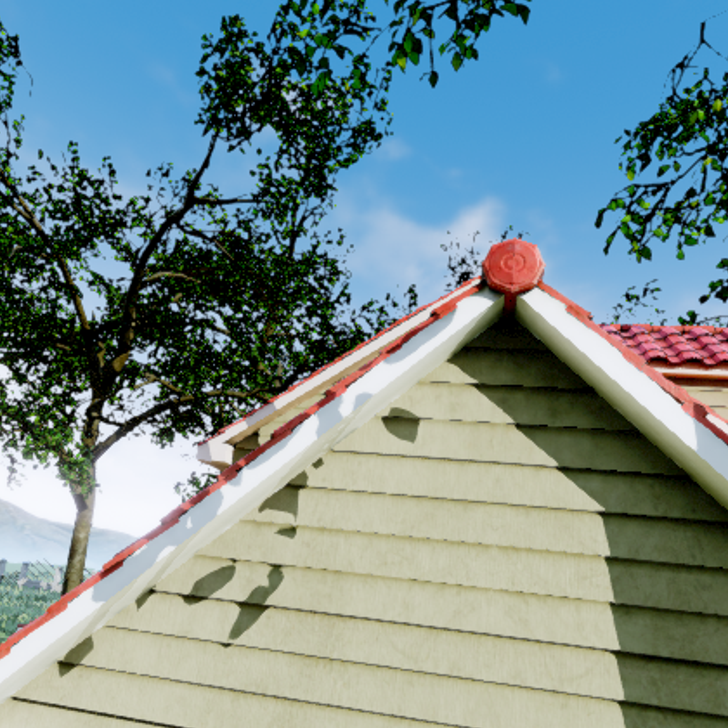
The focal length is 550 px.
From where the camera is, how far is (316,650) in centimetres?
309

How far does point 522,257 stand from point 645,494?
157 cm

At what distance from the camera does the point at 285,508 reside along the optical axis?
11.4ft

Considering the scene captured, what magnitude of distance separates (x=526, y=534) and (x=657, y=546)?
72 centimetres

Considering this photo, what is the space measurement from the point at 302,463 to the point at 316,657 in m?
1.16

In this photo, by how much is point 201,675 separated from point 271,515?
40.7 inches

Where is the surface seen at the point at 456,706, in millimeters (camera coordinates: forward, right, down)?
(2841, 519, 1908)

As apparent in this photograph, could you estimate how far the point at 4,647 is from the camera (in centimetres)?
315

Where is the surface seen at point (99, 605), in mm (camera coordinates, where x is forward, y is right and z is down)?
(3143, -1554, 1435)

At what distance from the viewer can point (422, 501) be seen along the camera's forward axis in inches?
131

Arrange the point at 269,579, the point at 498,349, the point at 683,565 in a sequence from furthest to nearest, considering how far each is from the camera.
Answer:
1. the point at 498,349
2. the point at 269,579
3. the point at 683,565

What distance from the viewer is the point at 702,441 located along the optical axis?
2870mm

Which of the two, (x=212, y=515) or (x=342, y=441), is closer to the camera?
(x=212, y=515)

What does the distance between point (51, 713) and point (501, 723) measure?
2.76 metres

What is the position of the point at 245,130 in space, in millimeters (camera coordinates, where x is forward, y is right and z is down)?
(17595, -3465, -6714)

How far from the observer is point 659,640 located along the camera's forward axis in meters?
2.78

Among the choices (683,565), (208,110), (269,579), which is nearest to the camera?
(683,565)

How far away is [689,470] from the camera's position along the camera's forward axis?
3.05 meters

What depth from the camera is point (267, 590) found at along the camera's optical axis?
328cm

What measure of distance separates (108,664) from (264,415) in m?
5.72

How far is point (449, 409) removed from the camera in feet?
11.5

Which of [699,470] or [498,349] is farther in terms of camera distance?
[498,349]

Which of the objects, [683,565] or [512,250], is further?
[512,250]
